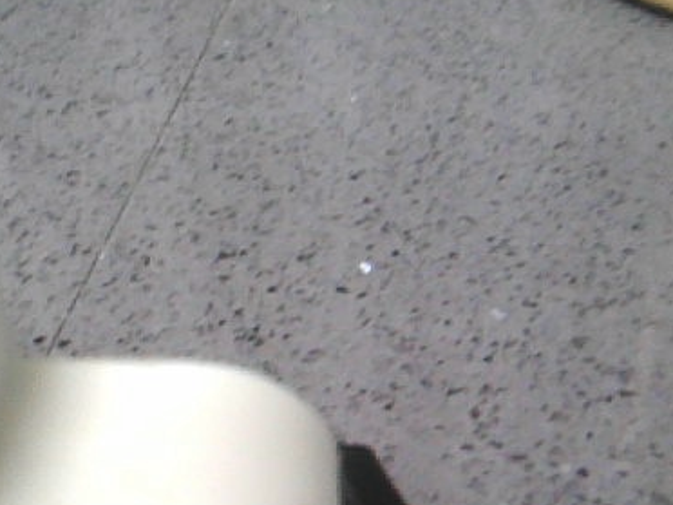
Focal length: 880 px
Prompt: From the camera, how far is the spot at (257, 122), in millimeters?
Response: 242 millimeters

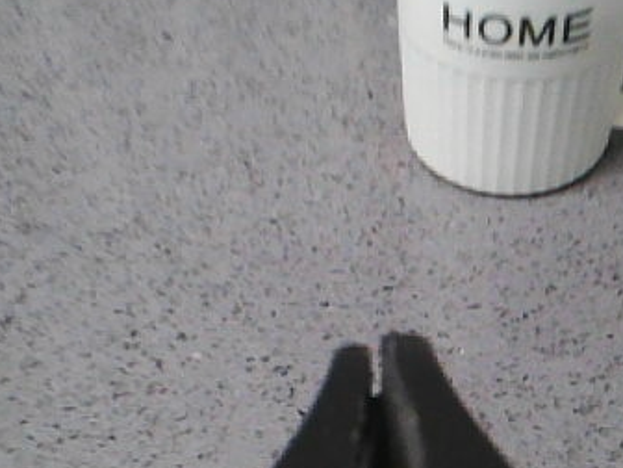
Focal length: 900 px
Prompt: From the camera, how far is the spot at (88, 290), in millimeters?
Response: 296 millimeters

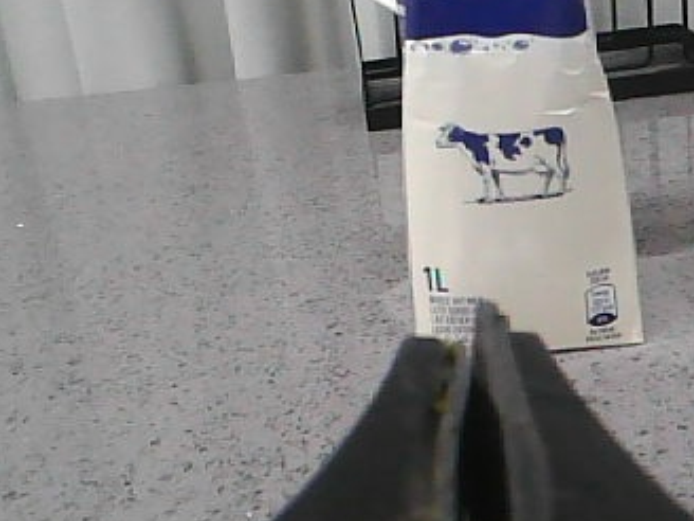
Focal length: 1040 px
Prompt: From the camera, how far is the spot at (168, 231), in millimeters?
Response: 502 millimeters

